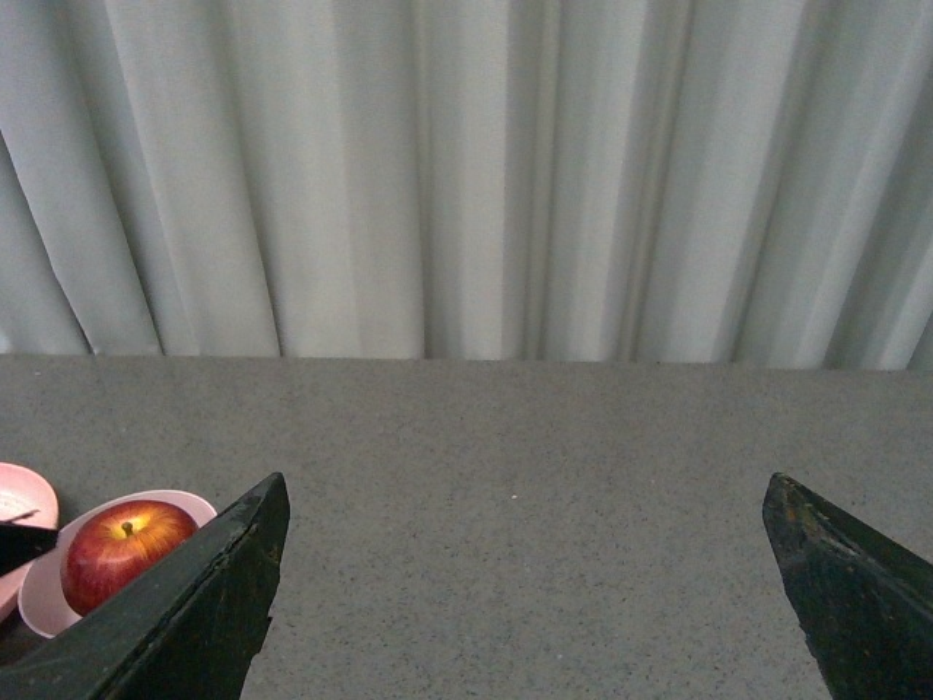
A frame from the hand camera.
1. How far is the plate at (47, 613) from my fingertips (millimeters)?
423 mm away.
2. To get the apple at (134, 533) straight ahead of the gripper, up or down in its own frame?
The gripper should go down.
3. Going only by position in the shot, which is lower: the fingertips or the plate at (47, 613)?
In the shot, the plate at (47, 613) appears lower than the fingertips.
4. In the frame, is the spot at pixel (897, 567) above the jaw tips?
No.
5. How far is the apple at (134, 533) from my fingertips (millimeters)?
339 mm away.
